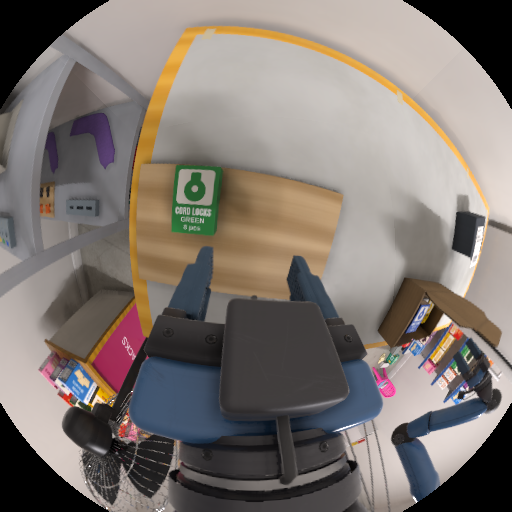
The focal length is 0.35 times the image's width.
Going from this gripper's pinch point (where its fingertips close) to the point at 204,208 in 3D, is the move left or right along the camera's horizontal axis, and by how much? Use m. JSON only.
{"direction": "left", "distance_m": 0.053}

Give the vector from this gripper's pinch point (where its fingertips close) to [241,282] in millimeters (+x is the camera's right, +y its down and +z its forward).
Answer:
(-17, 30, 90)

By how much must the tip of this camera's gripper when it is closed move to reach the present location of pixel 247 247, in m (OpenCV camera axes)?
(-0.008, -0.019, 0.073)

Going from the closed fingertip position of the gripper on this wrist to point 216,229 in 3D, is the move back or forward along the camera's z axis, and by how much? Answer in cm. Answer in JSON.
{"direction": "forward", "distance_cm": 5.8}

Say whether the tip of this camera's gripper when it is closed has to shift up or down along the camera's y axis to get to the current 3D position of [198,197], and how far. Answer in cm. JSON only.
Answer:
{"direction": "up", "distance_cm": 7.1}

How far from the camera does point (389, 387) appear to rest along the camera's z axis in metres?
1.486

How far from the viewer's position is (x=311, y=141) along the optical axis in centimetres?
19.6

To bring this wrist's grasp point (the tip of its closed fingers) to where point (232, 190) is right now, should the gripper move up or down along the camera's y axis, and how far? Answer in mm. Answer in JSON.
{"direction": "up", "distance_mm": 87}

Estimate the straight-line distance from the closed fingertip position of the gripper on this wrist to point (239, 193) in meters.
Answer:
0.098

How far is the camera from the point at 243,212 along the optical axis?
21.5 cm

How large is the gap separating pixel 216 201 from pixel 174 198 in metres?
0.049

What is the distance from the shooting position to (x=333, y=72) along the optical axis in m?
0.151

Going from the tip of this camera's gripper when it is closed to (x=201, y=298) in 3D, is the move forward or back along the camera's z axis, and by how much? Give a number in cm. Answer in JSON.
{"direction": "back", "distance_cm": 6.2}

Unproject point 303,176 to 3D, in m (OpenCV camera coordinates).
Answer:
(0.063, -0.105, 0.213)

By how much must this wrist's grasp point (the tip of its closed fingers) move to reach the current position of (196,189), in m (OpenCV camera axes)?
(-0.061, -0.080, 0.019)

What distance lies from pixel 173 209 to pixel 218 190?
0.183 feet

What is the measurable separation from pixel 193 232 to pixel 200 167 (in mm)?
74

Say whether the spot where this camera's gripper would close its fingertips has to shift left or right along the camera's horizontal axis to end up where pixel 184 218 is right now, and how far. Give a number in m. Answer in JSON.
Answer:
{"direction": "left", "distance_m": 0.077}

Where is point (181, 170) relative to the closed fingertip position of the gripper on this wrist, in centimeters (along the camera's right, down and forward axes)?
(-7.8, -10.1, 1.0)

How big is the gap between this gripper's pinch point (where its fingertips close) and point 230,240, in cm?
7.9
